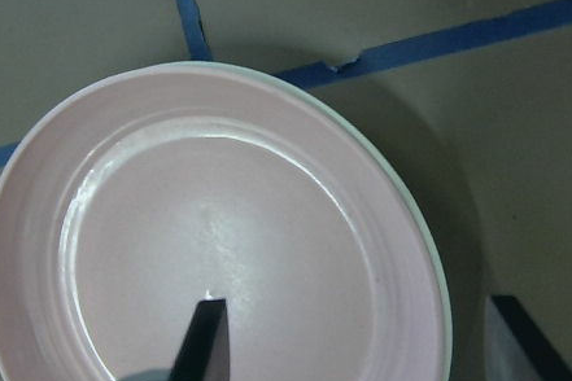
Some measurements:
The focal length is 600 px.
From the wrist camera view, how far is the white plate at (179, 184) from the fingertips? (in inches) A rough figure will do. Answer in JSON.
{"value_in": 5}
